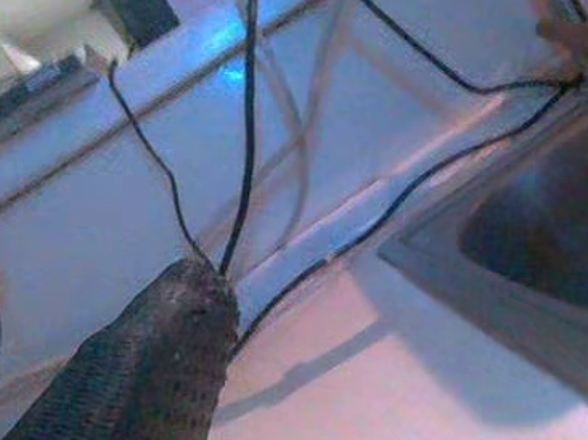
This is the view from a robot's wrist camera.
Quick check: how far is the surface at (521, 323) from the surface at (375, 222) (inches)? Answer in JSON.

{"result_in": 11.5}

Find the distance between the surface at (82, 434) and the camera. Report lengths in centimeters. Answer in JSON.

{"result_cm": 6.5}

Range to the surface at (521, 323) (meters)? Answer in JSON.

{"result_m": 0.270}

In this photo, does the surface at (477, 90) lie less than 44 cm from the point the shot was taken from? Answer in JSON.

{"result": false}

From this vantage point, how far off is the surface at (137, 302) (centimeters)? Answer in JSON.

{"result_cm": 9.1}

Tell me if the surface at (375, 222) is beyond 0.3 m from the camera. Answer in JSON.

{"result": true}

